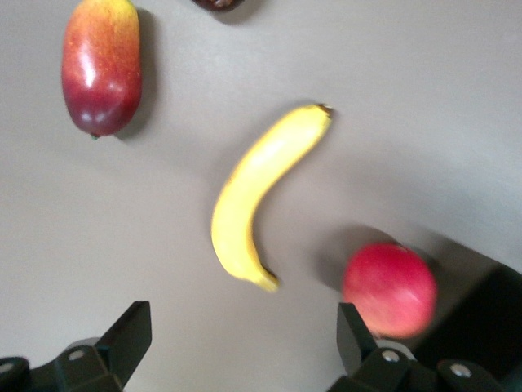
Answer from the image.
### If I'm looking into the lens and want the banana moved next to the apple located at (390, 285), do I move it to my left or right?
Left

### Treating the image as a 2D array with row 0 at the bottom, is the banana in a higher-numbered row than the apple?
Yes

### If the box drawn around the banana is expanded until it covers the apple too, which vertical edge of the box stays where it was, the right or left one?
Left

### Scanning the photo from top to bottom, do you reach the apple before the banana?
No

